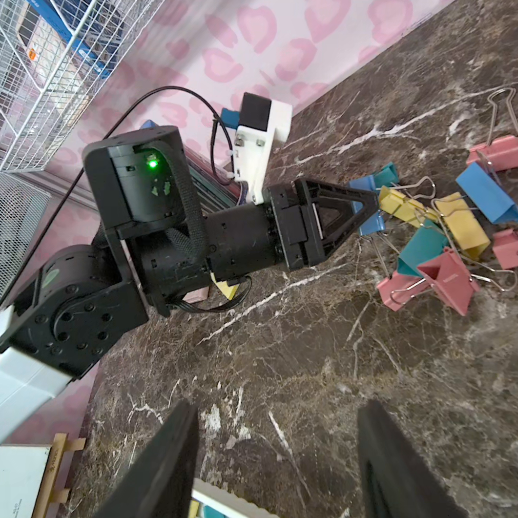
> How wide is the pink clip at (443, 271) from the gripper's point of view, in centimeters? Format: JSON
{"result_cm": 2.7}
